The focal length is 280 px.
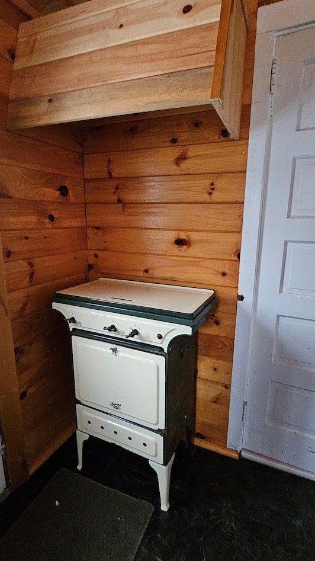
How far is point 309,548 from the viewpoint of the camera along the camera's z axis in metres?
1.14

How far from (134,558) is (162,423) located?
1.66ft

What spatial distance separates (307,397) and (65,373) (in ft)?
4.38

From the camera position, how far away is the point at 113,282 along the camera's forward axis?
5.36 feet

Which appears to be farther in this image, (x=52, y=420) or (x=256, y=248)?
(x=52, y=420)

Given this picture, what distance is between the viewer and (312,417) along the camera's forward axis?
137 cm

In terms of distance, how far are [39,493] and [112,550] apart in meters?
0.48

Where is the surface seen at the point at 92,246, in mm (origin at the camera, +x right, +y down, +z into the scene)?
(-393, -205, 1741)

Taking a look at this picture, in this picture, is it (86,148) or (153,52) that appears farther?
(86,148)

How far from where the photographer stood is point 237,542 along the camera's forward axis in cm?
117

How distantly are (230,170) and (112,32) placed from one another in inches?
26.7

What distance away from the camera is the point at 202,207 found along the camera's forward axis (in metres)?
1.38

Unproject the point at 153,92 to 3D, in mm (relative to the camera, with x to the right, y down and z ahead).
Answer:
(-14, -621, 942)

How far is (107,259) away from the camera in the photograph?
1702 mm

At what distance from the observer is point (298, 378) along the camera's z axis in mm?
1367

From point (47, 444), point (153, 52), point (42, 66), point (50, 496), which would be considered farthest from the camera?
point (47, 444)

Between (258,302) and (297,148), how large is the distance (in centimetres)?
69

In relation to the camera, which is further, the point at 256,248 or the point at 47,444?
the point at 47,444

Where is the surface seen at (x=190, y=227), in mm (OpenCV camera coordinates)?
(167, -265, 1429)

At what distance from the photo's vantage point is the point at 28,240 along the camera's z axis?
1364 millimetres

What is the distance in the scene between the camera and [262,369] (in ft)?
4.69

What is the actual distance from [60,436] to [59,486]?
0.31 meters

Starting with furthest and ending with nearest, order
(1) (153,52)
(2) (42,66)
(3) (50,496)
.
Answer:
1. (3) (50,496)
2. (2) (42,66)
3. (1) (153,52)
